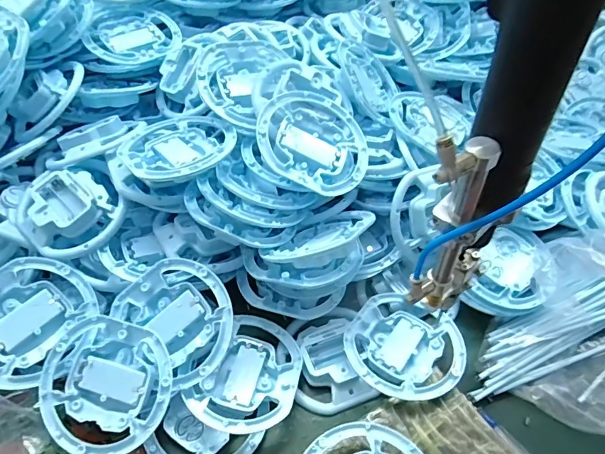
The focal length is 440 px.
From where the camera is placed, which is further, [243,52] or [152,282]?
[243,52]

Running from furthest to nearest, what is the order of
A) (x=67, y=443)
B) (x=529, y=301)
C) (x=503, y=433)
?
(x=529, y=301) > (x=503, y=433) > (x=67, y=443)

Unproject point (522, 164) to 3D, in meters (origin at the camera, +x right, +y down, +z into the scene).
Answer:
(0.116, -0.033, 0.232)

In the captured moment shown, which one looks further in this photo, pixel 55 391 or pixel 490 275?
pixel 490 275

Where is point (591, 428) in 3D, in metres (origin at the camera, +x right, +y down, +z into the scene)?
(0.239, 0.166, 0.364)

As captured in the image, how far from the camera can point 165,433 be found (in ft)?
1.183

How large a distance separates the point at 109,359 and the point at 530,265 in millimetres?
398

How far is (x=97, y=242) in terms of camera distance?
40.2 centimetres

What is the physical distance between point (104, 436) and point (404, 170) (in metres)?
0.352

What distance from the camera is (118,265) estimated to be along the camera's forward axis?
39.6 centimetres

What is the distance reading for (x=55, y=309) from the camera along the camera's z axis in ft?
1.250

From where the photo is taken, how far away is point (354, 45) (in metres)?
0.496

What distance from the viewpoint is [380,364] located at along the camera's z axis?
38.6 centimetres

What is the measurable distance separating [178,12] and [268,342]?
1.399ft

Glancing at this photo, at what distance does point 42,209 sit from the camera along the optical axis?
0.401 m

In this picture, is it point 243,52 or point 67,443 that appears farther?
point 243,52

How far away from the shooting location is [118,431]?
1.105ft

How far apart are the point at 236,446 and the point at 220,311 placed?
0.111 m

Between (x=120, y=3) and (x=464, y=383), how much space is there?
1.824 ft

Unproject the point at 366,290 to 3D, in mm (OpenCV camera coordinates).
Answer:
(67, 67, 466)

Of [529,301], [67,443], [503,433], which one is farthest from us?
[529,301]

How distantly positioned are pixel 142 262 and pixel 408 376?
0.261 m

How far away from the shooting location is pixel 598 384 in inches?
15.27
